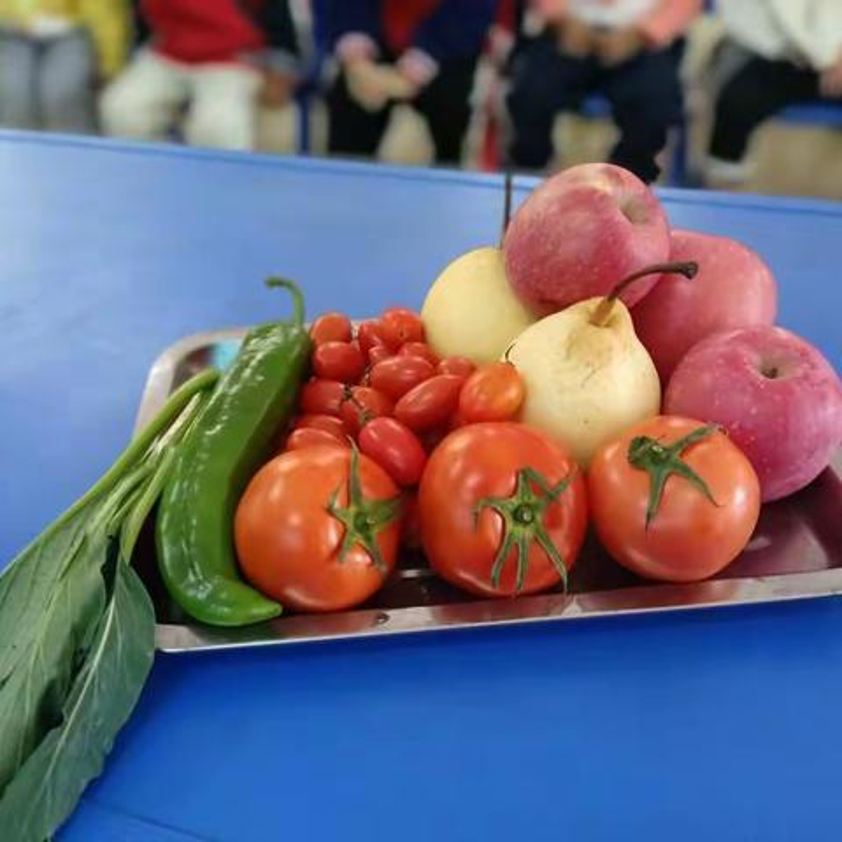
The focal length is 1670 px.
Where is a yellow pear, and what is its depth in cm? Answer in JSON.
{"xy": [588, 372], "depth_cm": 77.3}
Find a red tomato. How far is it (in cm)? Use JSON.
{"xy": [683, 502], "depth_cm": 73.0}
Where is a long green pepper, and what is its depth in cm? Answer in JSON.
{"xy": [227, 472], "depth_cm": 76.6}
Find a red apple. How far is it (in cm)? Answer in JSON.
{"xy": [585, 237], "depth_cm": 79.5}
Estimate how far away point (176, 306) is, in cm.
106.5
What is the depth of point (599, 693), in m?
0.73
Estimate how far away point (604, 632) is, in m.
0.76
